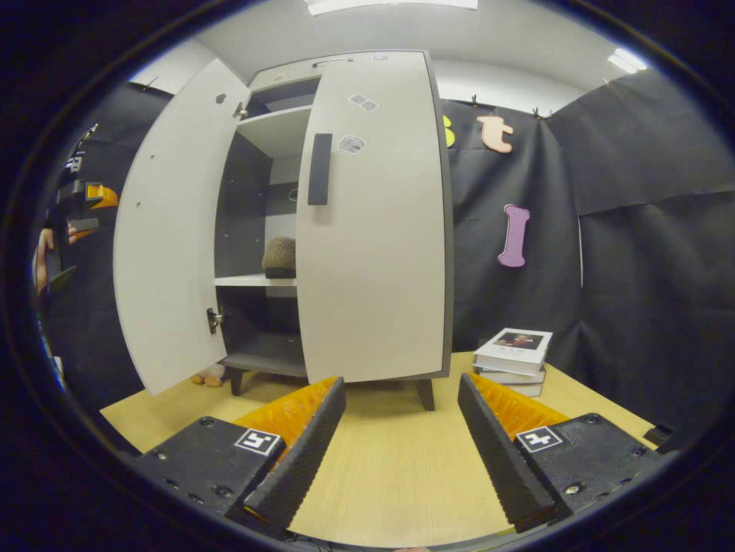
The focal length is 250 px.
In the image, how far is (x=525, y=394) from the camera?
0.434 metres

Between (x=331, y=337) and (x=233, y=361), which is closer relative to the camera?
(x=331, y=337)

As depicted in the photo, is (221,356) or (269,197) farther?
(269,197)

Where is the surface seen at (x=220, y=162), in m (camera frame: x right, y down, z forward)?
(-0.357, -0.299, 0.437)

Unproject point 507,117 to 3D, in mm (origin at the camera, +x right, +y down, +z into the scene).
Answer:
(684, -952, 849)

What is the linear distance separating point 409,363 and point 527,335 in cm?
44.6

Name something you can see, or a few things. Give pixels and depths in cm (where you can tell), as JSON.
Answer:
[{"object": "brown fuzzy shoe", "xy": [279, 257], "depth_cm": 42.7}, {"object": "pale shoe cabinet", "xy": [394, 69]}]

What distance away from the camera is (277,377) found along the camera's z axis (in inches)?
24.36

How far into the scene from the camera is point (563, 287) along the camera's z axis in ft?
2.685

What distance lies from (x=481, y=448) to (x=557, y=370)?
715mm

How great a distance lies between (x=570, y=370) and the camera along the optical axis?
0.788 metres

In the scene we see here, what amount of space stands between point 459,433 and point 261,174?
916mm

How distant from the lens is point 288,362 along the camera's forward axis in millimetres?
481

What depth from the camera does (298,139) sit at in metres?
0.588

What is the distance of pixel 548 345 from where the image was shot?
1.721 ft

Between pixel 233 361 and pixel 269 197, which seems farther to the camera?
pixel 269 197

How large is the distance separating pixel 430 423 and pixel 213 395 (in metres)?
0.544

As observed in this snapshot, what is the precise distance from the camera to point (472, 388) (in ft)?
0.377
